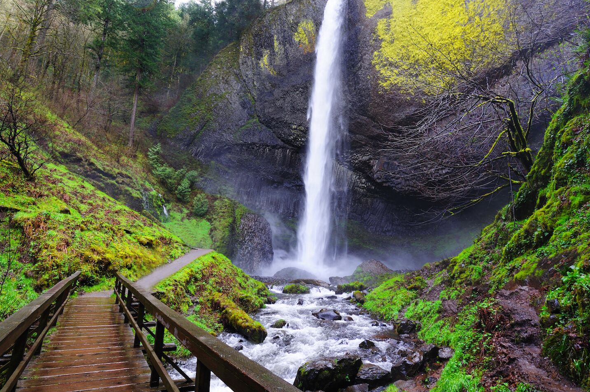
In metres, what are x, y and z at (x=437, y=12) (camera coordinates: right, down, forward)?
(8.19, -10.52, 16.75)

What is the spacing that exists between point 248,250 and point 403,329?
49.5 ft

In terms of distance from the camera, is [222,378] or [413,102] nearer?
[222,378]

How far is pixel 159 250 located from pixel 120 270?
329 cm

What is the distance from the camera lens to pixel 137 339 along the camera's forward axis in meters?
4.35

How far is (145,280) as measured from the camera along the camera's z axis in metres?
8.51

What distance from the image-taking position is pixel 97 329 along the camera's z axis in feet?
16.7

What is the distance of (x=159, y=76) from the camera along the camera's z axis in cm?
2485

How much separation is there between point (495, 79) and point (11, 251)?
61.9ft

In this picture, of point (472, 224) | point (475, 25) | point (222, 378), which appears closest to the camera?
point (222, 378)

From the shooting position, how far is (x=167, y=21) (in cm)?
2430

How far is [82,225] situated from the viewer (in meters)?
9.16

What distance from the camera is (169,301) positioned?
25.1 feet

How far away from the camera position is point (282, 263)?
24256 mm

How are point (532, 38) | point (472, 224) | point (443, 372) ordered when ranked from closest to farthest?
point (443, 372), point (532, 38), point (472, 224)

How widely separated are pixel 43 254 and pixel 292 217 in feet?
64.4

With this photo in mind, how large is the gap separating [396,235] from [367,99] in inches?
454

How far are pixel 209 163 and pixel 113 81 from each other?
11.1 meters

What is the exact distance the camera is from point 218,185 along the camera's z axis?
2469cm

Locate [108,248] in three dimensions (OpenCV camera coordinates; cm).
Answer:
(-573, 162, 900)

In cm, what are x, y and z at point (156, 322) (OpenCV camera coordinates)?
(-147, 135, 312)

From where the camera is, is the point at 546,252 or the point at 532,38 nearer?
the point at 546,252

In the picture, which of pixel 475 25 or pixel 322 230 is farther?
pixel 322 230
